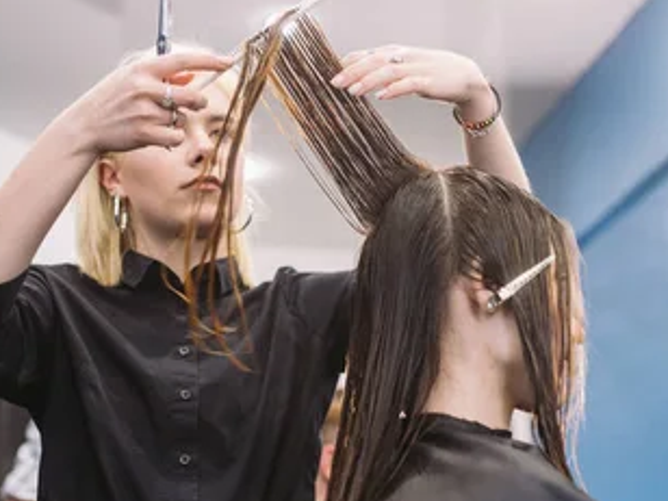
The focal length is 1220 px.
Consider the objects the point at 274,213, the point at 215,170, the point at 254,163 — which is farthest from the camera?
the point at 274,213

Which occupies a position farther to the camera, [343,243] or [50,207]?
[343,243]

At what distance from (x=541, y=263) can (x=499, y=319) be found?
0.26 feet

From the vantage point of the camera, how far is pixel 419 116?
13.7ft

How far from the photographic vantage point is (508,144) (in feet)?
4.89

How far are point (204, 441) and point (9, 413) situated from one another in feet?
14.2

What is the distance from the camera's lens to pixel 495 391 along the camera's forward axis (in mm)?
1284

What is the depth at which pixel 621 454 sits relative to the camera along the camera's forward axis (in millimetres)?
4971

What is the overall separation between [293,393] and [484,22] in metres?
3.55

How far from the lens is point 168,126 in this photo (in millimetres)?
1265

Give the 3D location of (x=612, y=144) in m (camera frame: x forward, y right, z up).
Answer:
(4.97, 1.14, 0.44)

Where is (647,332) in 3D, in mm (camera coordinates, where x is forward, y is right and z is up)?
(4687, 1214, -319)

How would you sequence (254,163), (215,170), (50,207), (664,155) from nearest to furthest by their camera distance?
(50,207), (215,170), (254,163), (664,155)

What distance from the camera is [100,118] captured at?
4.11ft

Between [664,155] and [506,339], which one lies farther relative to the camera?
[664,155]

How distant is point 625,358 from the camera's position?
4901 mm

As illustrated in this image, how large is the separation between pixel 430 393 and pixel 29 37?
13.1 feet

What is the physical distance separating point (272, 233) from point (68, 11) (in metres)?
2.21

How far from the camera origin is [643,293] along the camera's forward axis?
4733 millimetres

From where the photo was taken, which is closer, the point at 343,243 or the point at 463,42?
the point at 463,42

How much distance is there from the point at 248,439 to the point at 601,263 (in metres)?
4.07

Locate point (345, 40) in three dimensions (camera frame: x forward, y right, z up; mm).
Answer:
(4881, 48, 837)

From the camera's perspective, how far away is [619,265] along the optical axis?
502 cm
